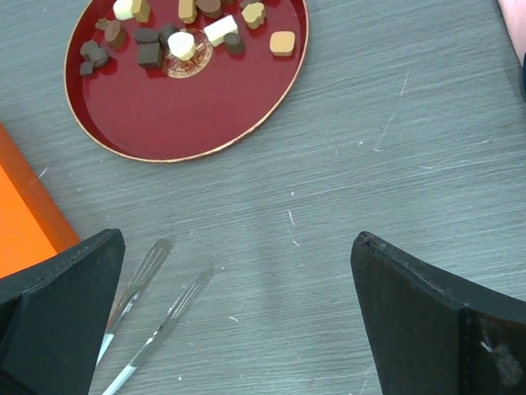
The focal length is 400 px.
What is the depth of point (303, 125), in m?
0.426
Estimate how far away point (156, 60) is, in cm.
46.7
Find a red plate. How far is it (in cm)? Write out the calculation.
Pixel: (169, 115)
Edge pixels: (64, 65), (301, 65)
Size in pixels = 301 - 64 = 237 px
True size ≈ 29.2 cm
Depth = focal length × true size / size in pixels = 400 × 29.2 / 237 = 49.3 cm
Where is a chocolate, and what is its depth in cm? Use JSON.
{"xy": [210, 4], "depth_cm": 47.3}
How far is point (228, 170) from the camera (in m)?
0.431
